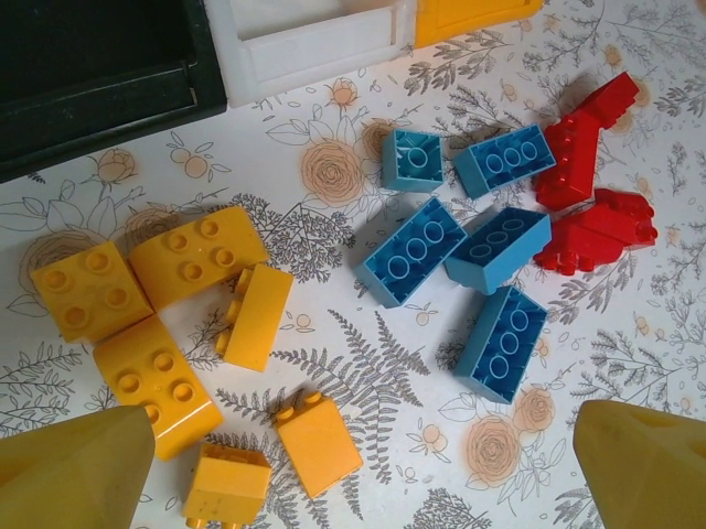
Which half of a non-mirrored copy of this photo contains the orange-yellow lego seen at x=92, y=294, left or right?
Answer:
left
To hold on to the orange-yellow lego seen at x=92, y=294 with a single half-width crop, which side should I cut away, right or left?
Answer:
right
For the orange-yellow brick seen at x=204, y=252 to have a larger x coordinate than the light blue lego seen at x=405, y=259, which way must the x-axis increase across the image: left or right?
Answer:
left
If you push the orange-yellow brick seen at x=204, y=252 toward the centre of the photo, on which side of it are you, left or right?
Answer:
left
